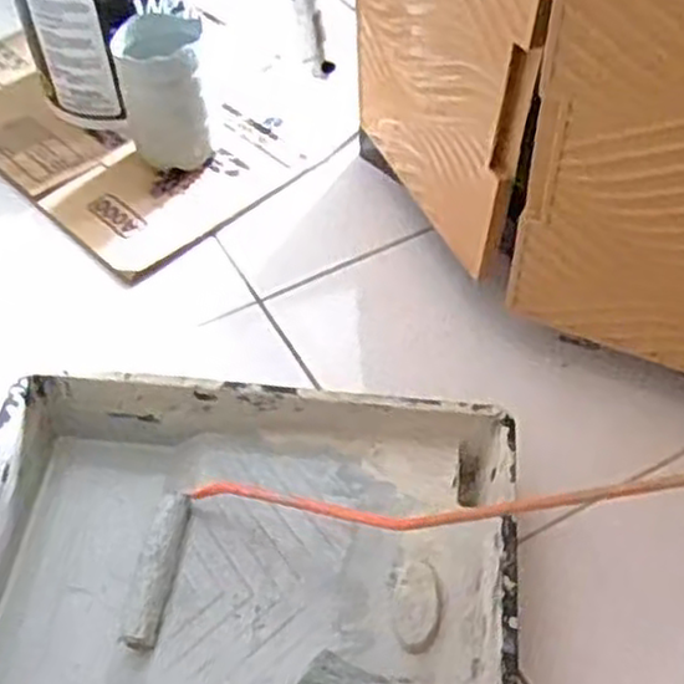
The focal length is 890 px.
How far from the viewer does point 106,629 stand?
1.900 feet

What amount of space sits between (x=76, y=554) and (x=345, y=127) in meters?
0.50

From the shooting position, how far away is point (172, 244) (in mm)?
803

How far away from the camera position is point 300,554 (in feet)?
1.89

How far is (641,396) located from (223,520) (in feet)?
1.11

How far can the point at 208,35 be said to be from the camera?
1012 millimetres

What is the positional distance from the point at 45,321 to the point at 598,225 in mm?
459

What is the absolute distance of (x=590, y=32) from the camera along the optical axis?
496mm

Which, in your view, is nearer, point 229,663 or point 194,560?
point 229,663

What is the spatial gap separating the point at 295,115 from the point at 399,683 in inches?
23.55

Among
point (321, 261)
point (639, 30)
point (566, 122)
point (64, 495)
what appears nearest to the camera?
point (639, 30)

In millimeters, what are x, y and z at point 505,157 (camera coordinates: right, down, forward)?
(115, -130, 638)

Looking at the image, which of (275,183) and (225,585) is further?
(275,183)

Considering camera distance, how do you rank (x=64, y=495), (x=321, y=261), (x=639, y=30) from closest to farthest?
(x=639, y=30) < (x=64, y=495) < (x=321, y=261)

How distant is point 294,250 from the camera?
0.80 meters

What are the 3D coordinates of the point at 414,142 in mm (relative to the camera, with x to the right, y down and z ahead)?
(59, -162, 736)

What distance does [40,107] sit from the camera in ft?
3.00

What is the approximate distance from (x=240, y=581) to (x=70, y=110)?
0.56 meters

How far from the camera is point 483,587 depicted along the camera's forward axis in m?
0.55

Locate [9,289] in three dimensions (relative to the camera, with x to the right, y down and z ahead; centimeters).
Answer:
(-29.9, -4.7, 79.6)

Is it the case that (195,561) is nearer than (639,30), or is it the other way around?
(639,30)

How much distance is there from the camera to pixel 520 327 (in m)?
0.74

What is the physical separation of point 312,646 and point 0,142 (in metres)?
0.62
